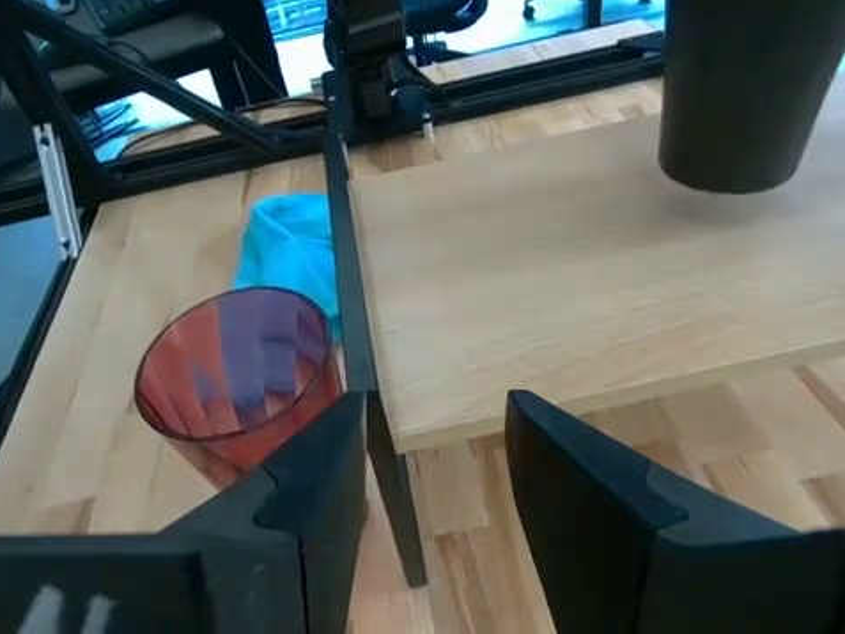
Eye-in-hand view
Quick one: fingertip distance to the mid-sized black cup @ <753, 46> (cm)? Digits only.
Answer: 20.2
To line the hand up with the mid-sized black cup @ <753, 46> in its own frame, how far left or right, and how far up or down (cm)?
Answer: right by 12.6, up by 7.6
